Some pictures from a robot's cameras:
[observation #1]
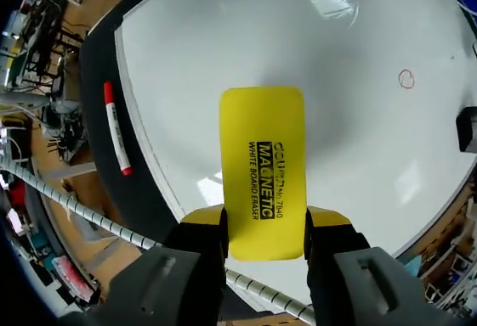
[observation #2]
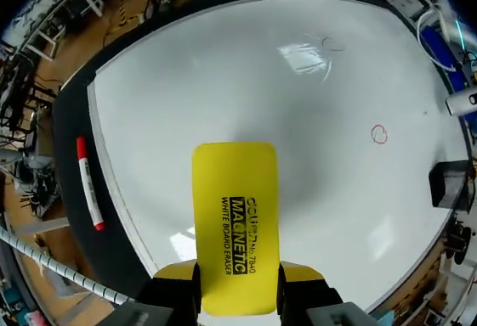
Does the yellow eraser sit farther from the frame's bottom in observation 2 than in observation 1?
No.
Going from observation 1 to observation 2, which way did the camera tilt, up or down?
Up.
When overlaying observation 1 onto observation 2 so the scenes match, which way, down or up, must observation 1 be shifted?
Down.
